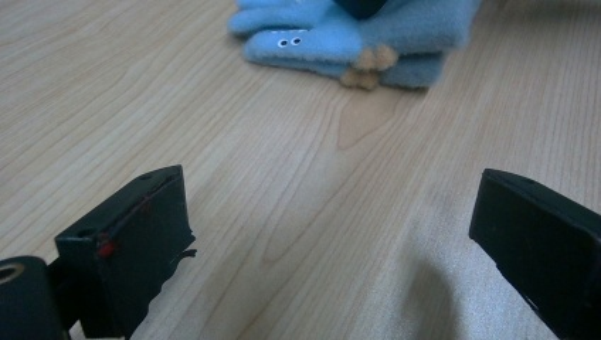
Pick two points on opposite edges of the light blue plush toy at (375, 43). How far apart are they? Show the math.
Real span ≈ 10.8 cm
Endpoints: (247, 43), (464, 43)
Span in the image = 464 − 247 = 217 px
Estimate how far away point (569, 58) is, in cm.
16.8
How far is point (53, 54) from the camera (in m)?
0.18
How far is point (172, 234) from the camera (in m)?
0.08
